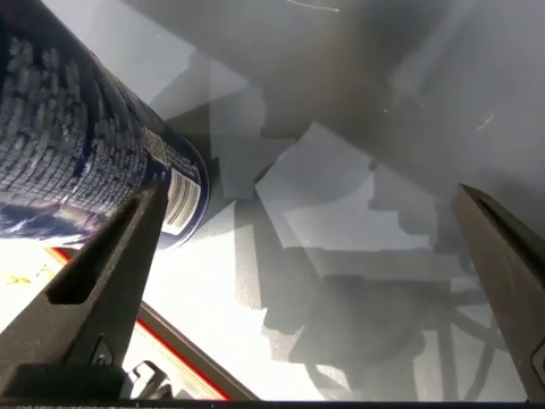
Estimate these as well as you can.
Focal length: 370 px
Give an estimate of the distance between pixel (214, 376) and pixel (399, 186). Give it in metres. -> 0.136 m
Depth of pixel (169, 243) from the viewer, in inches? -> 7.6 in
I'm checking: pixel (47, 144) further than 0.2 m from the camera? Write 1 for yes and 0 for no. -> 0
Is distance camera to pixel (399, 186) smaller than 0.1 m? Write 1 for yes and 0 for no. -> 0
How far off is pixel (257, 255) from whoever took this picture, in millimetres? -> 199 mm
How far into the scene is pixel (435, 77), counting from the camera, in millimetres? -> 211 mm
